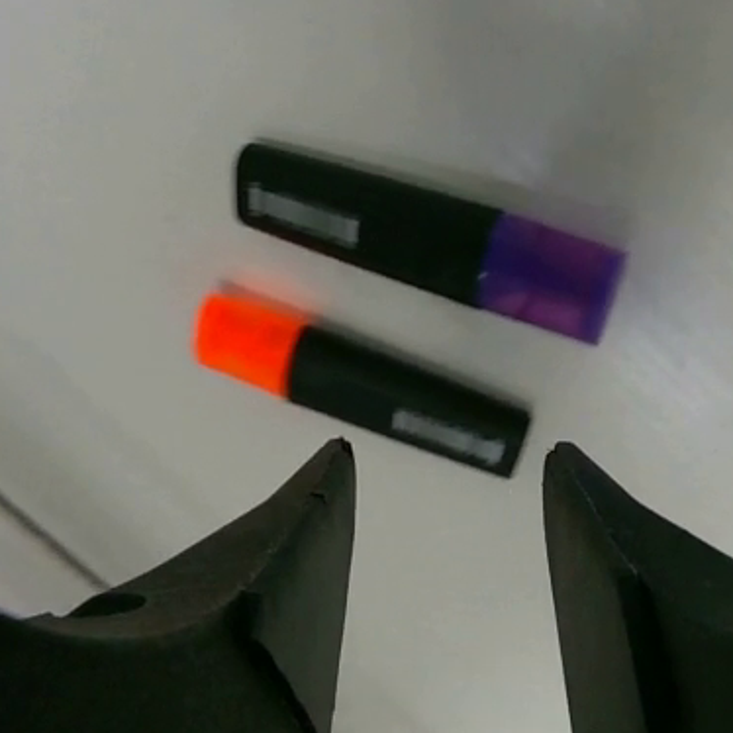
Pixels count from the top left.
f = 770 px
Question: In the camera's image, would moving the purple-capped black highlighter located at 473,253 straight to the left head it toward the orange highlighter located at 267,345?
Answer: yes

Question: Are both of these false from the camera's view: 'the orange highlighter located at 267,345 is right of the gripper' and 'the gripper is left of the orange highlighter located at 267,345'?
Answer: yes

